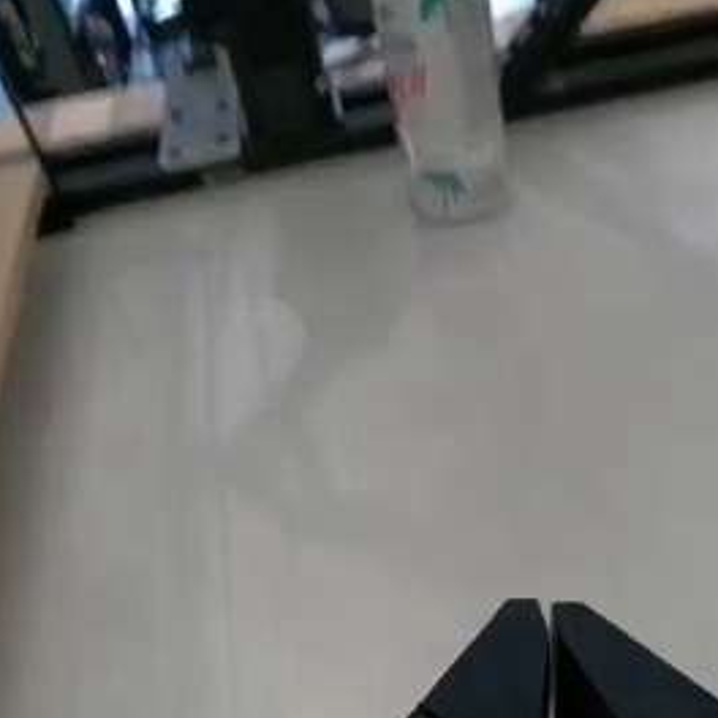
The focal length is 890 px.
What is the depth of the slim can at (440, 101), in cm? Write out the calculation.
Physical size ≈ 5.1 cm
Opposite edges: (395, 107), (495, 95)
Size in pixels = √((495 − 395)² + (107 − 95)²) = 101 px
Depth = focal length × physical size ÷ size in pixels = 890 × 5.1 ÷ 101 = 44.9 cm
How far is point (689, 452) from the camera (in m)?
0.36
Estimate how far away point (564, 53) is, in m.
0.57
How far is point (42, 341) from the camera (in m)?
0.46
